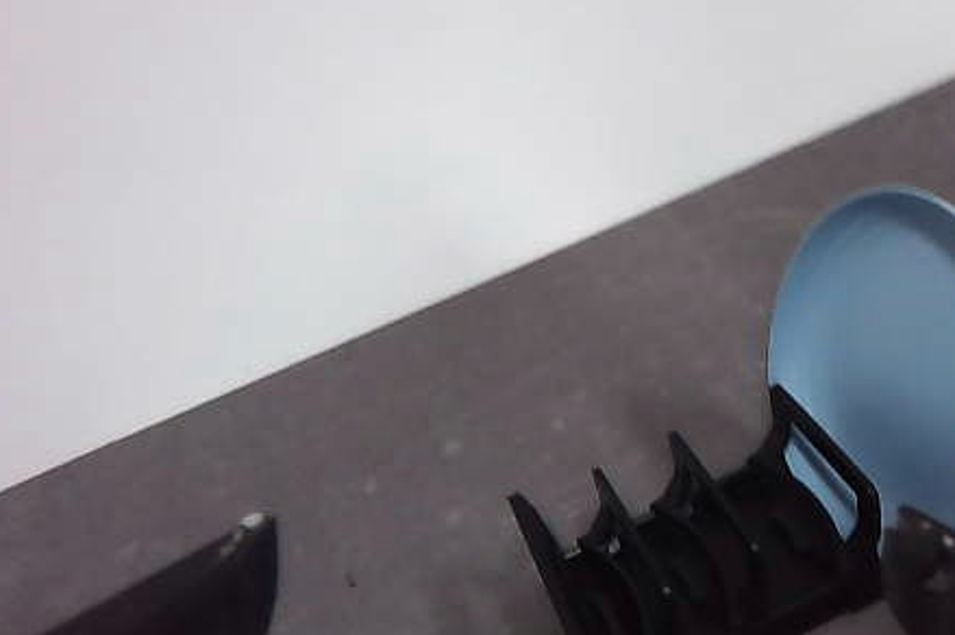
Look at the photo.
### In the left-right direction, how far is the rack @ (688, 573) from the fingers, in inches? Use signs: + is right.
2.3

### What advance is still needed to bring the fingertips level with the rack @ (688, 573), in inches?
14.5

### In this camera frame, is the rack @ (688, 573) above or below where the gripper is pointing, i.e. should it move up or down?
down

